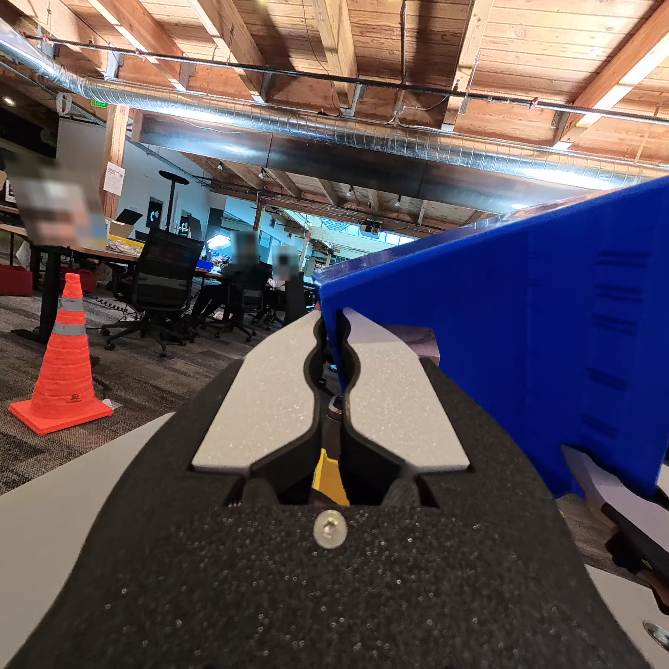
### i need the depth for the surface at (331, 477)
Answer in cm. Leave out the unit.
30.5

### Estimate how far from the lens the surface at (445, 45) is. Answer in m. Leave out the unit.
2.705

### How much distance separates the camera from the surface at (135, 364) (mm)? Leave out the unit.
2128

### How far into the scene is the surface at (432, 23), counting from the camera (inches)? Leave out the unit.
100.1

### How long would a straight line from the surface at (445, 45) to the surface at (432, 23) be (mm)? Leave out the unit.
250

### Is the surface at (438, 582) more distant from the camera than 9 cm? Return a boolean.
False

